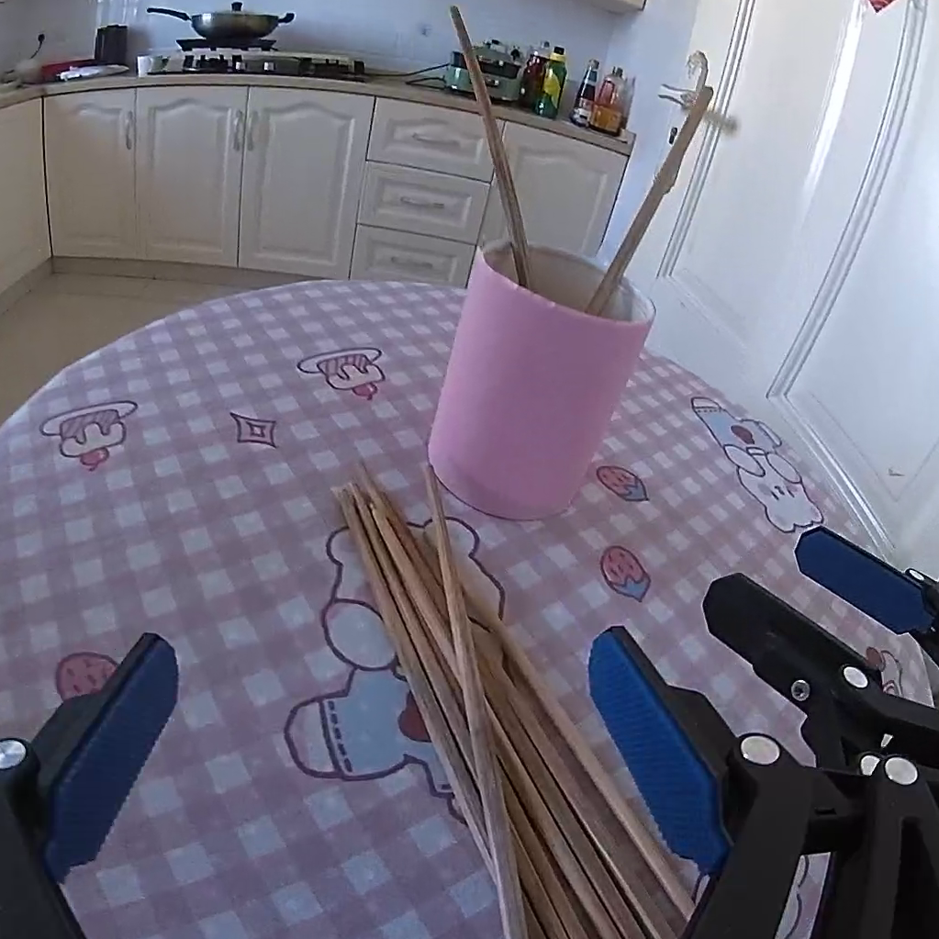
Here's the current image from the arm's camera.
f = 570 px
Question: I'm about to grab the pink holder. How wide is it? No need to be exact.
Answer: 8 cm.

